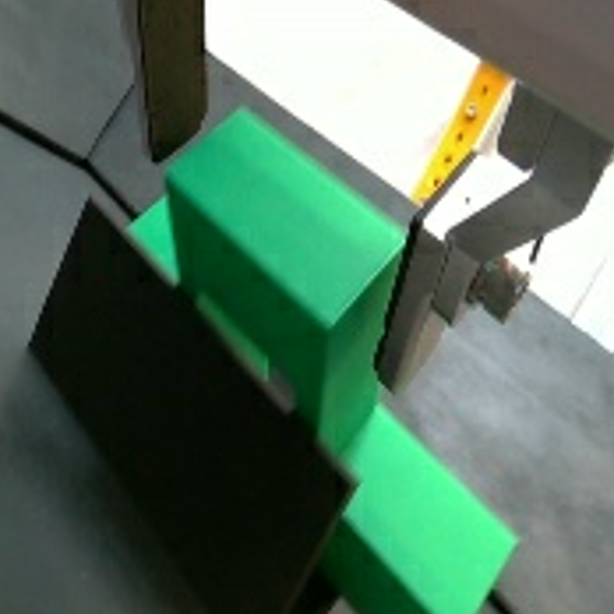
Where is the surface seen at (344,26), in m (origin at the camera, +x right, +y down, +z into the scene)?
(0.043, -0.258, 0.701)

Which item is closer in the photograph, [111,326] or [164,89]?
[164,89]

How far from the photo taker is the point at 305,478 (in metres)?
0.145

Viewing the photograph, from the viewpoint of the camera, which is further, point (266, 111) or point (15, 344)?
point (266, 111)

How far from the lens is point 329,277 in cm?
13.3

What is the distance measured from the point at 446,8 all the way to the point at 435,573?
0.120 m

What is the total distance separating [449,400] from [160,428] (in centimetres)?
28.3

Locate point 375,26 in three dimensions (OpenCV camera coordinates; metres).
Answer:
(0.079, -0.249, 0.680)

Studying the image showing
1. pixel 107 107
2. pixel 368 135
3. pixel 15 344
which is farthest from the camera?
pixel 368 135

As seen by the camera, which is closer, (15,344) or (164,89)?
(164,89)

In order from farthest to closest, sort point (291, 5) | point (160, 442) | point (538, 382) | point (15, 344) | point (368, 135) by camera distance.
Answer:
point (291, 5) → point (368, 135) → point (538, 382) → point (15, 344) → point (160, 442)

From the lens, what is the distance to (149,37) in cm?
13.8

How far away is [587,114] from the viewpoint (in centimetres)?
6.5

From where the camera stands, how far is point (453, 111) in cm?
63.0

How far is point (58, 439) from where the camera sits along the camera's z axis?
16.4cm

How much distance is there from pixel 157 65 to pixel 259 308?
0.181 feet

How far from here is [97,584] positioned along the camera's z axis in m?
0.129

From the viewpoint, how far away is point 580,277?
54.8cm

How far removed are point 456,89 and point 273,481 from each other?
552 mm

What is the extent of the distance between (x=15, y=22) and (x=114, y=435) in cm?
39.3

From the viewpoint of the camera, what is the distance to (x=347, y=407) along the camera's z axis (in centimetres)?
15.8

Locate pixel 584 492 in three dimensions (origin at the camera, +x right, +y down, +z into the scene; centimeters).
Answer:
(17.9, 9.1, 37.8)

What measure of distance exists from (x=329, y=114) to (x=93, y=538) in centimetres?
60.9
